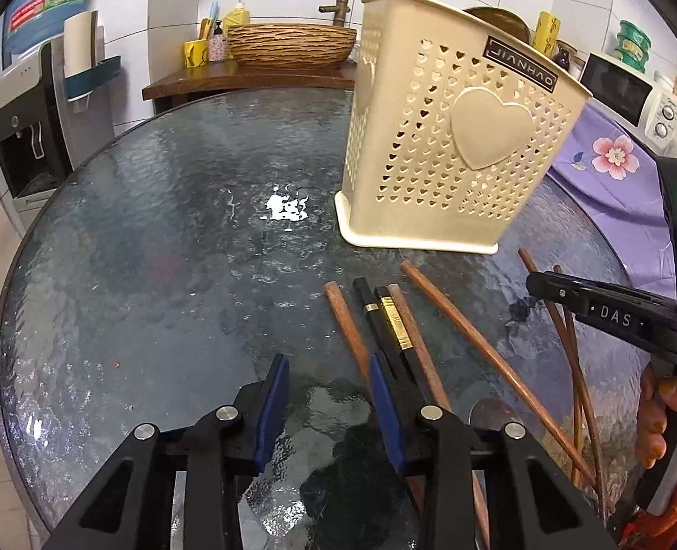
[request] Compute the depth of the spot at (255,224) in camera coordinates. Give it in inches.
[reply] 7.5 inches
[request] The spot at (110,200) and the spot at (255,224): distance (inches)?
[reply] 6.0 inches
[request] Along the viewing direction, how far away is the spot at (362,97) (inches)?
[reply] 5.4 inches
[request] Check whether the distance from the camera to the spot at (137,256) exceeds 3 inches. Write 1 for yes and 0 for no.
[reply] 1
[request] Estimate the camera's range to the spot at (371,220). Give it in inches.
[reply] 6.9 inches
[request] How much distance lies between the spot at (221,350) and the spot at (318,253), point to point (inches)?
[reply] 3.4 inches
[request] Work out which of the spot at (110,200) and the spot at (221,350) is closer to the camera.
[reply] the spot at (221,350)
